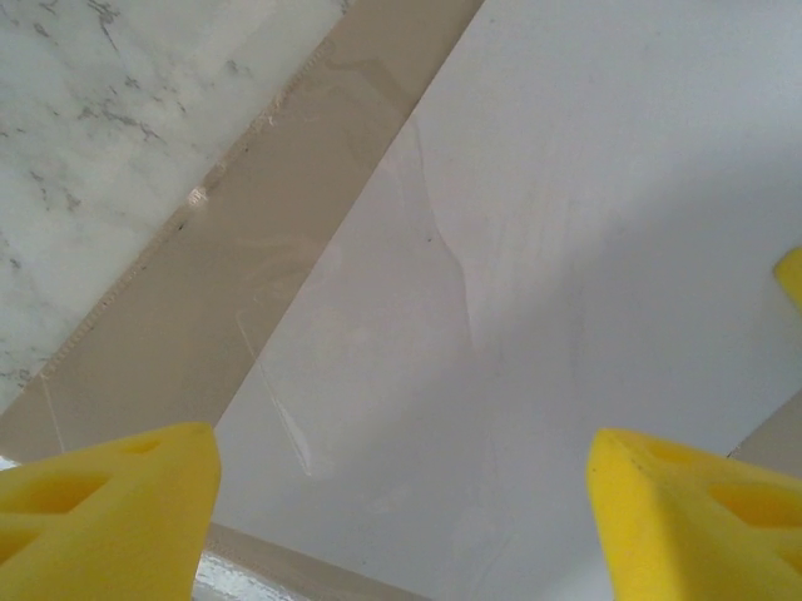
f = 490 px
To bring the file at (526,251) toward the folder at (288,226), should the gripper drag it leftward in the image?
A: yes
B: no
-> A
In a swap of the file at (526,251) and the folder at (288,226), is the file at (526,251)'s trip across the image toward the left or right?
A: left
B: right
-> A
